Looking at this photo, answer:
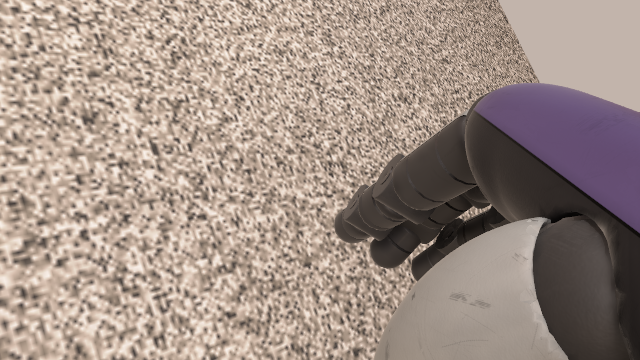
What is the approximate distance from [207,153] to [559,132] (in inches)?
22.04

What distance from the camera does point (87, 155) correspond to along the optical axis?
1.879ft

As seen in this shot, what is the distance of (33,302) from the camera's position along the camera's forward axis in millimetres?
486

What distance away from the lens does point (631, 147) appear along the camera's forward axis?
0.125m

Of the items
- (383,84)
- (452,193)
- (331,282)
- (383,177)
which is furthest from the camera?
(383,84)

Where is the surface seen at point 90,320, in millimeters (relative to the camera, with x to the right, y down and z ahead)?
(-214, 131, 509)

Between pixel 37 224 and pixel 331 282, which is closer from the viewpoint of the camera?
pixel 37 224

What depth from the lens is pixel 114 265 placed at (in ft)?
1.784

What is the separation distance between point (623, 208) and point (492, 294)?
3.3 cm

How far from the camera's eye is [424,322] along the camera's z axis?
0.439 ft

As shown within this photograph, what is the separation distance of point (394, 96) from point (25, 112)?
0.607 meters

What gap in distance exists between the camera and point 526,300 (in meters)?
0.119

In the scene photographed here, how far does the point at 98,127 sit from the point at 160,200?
0.338 feet

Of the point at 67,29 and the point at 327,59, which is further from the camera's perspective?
the point at 327,59

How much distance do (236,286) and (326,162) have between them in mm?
250

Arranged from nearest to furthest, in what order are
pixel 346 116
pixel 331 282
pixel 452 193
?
pixel 452 193 < pixel 331 282 < pixel 346 116

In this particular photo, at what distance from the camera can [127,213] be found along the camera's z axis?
0.574 metres

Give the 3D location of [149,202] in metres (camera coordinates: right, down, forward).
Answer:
(-0.186, 0.025, 0.595)

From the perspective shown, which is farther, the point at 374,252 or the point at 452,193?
the point at 374,252

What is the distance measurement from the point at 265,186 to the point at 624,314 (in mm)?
614

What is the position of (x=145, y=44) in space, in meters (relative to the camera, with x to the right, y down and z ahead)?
(-0.217, -0.168, 0.678)

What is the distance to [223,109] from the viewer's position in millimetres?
714

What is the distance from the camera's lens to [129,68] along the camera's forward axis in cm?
64.9
